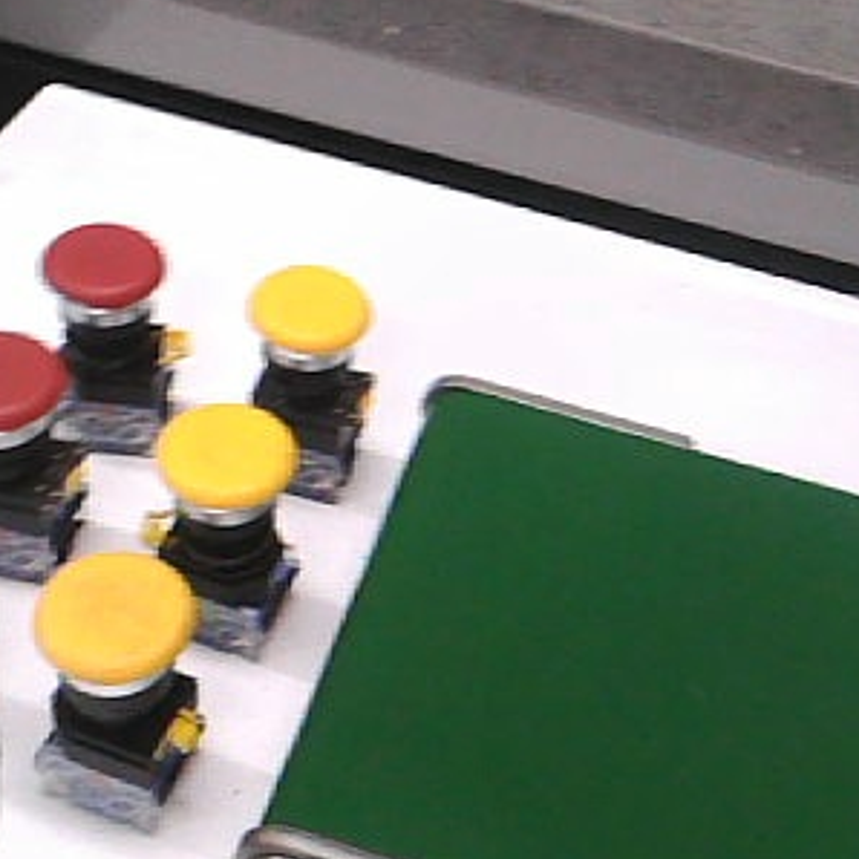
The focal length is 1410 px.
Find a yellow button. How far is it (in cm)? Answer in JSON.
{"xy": [116, 615], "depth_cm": 34.4}
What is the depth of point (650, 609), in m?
0.37
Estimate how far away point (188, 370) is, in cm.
51.3
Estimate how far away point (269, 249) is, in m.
0.57
